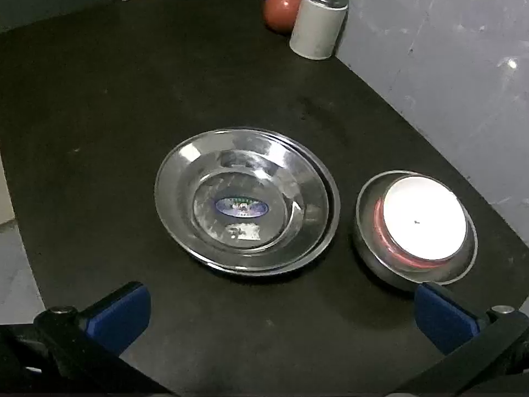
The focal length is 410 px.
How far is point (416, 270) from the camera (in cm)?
33.8
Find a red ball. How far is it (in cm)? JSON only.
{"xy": [282, 5], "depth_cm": 58.2}
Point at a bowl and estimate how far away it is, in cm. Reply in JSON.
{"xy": [248, 201], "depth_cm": 39.0}
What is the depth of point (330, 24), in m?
0.551
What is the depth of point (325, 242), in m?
0.351
